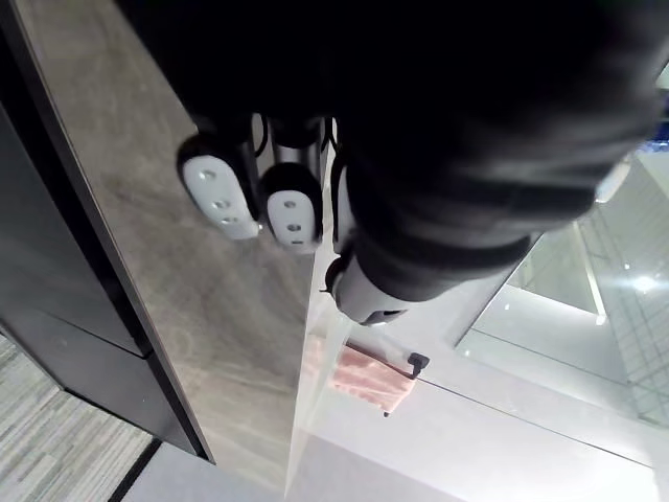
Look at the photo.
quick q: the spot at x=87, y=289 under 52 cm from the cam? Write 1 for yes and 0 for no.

1

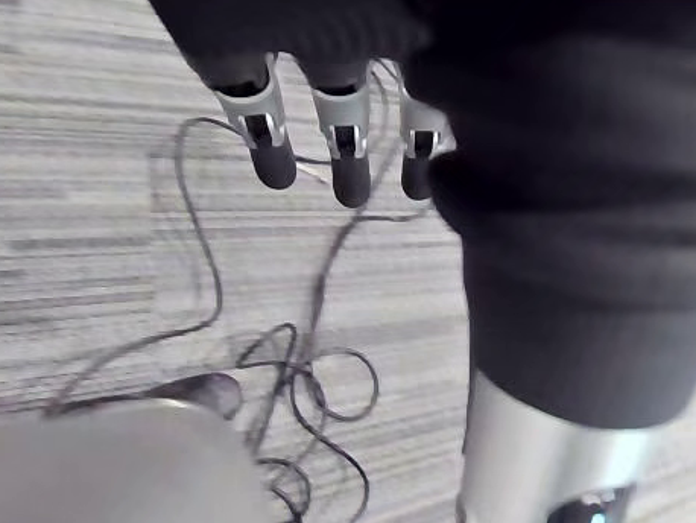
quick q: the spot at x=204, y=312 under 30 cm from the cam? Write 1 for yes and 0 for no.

0

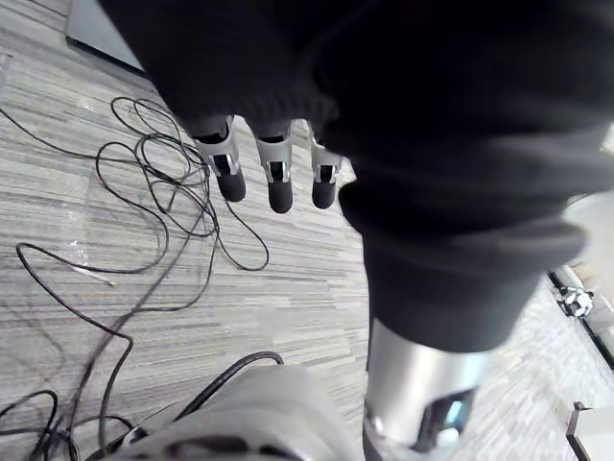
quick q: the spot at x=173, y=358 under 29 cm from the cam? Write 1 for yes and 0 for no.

0

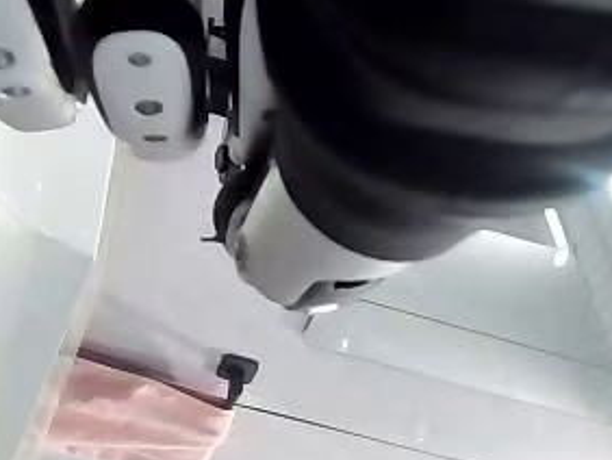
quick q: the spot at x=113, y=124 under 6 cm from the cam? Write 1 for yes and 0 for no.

0

